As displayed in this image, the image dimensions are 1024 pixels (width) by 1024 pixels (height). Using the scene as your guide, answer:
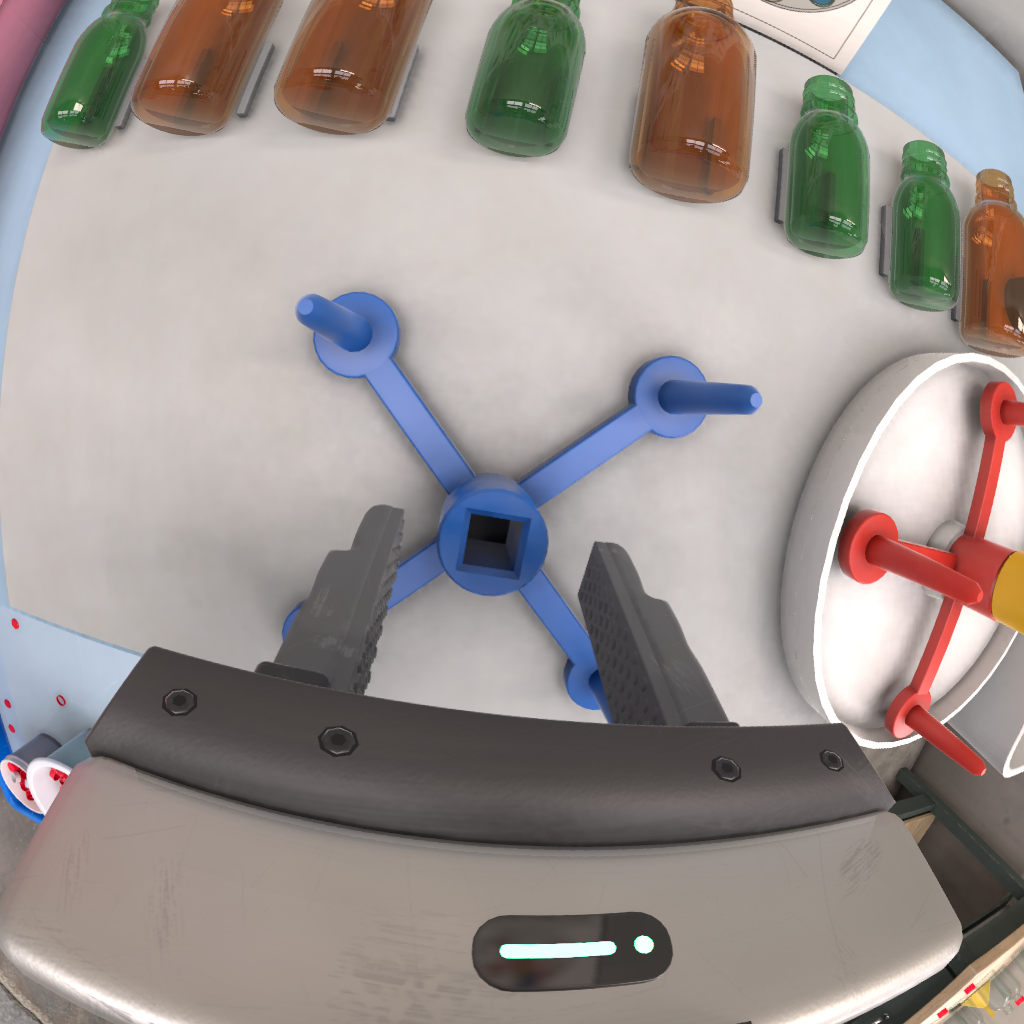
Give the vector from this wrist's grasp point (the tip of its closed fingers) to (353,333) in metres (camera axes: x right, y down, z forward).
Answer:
(-0.044, -0.068, -0.003)

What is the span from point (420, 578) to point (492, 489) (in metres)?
0.054

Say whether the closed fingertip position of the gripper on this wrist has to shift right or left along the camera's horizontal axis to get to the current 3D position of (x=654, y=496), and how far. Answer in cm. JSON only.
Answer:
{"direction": "right", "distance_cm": 6.2}

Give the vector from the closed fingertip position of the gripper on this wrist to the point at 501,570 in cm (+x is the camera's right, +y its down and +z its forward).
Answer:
(0.2, 0.7, 1.6)

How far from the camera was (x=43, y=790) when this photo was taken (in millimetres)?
741

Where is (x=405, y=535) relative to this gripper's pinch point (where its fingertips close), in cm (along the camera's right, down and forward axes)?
(-3.6, -0.3, 4.5)

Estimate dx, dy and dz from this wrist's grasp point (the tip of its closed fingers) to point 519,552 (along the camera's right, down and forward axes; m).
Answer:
(0.007, 0.001, 0.015)

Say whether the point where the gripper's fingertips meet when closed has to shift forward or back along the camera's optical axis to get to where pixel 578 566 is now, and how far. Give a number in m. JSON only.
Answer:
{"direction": "forward", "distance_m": 0.055}

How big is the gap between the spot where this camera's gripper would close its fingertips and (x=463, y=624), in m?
0.067

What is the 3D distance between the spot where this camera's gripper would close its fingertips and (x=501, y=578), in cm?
1.7

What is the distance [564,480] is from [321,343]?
10.2 cm

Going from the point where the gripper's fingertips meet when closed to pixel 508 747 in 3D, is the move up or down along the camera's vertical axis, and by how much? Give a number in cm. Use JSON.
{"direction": "down", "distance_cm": 1.6}

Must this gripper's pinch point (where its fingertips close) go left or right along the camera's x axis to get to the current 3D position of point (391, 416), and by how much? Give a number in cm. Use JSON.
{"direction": "left", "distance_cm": 4.0}

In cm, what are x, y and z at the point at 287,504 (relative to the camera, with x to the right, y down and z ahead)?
(-8.8, -0.3, 19.0)

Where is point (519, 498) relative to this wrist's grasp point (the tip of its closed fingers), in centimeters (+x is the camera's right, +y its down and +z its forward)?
(0.7, -1.7, 1.0)

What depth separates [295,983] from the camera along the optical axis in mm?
27

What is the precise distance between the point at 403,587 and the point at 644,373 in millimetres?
122

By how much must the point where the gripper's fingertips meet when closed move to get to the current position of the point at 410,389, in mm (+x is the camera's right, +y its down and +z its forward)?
(-31, -56, 26)

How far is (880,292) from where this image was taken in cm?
19.2

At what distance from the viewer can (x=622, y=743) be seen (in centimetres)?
6.3
